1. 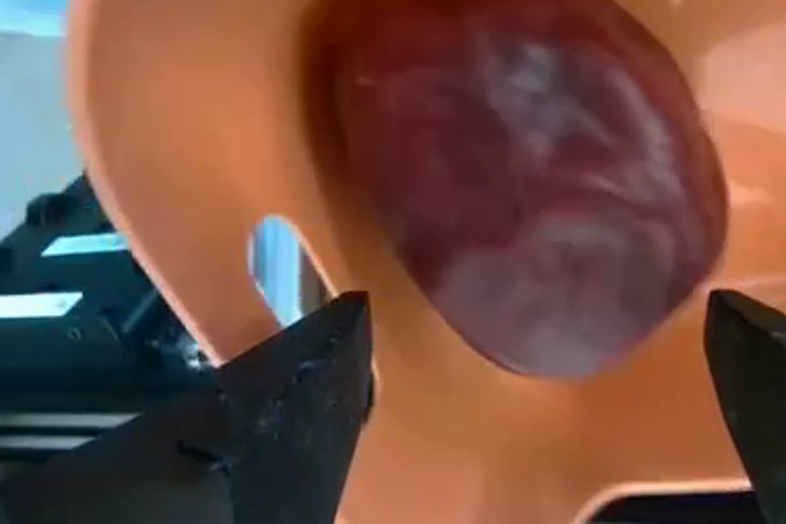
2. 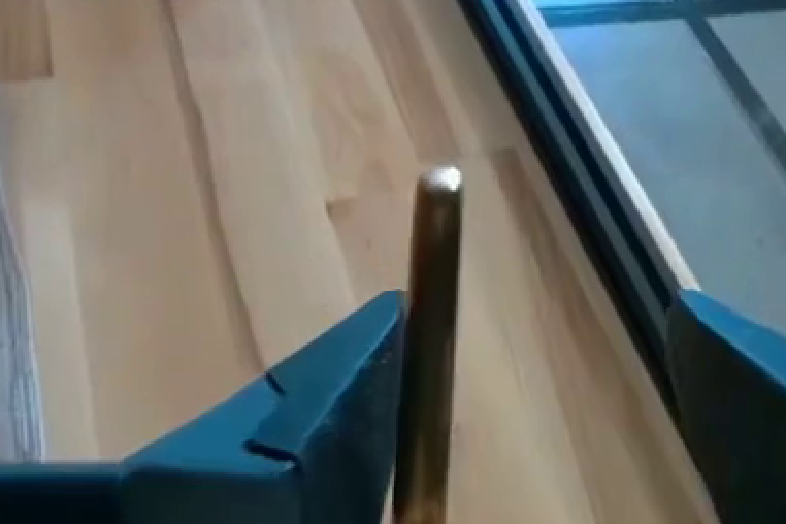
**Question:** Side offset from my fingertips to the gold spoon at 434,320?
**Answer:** 1.7 centimetres left to line up with the gold spoon at 434,320.

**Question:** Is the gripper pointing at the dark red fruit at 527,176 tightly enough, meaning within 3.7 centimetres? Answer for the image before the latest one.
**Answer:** yep

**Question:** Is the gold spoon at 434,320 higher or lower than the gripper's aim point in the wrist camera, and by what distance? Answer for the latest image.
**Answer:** Estimate: 1.1 centimetres up.

